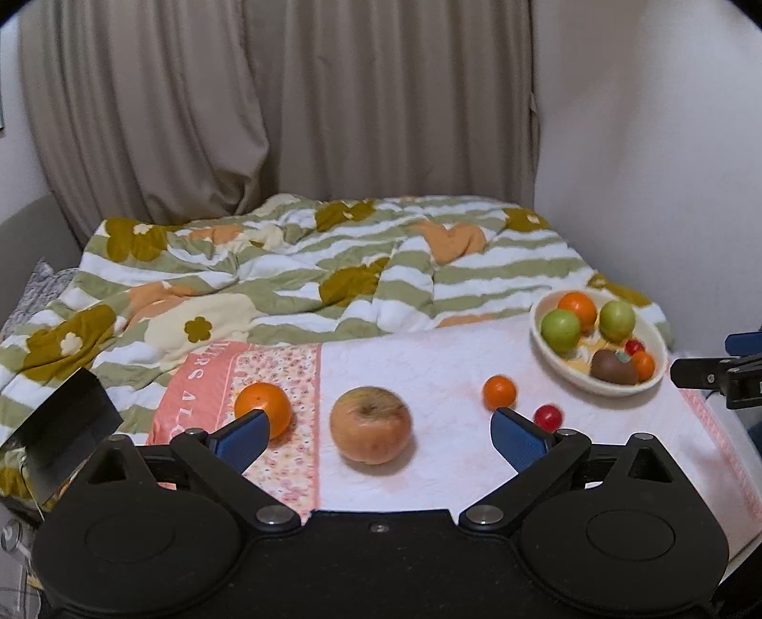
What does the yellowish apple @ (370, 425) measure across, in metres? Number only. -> 0.07
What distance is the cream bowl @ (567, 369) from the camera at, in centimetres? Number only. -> 35
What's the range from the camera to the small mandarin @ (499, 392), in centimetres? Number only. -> 34
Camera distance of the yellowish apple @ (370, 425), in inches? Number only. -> 11
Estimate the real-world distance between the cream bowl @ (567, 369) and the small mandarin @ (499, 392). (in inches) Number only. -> 3
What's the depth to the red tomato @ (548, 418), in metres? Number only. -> 0.32
